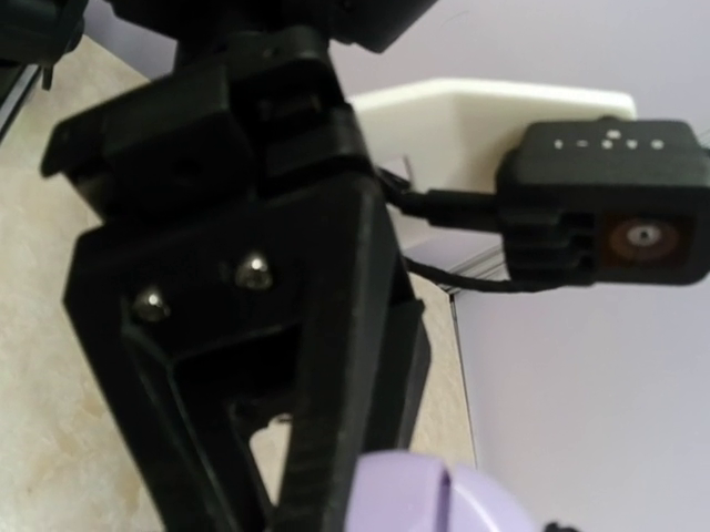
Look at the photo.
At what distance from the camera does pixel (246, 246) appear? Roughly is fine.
10 centimetres
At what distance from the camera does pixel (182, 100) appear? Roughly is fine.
10 centimetres
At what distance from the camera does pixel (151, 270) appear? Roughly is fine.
10 centimetres
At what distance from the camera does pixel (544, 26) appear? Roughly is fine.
63 centimetres
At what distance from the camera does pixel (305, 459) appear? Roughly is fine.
8 centimetres
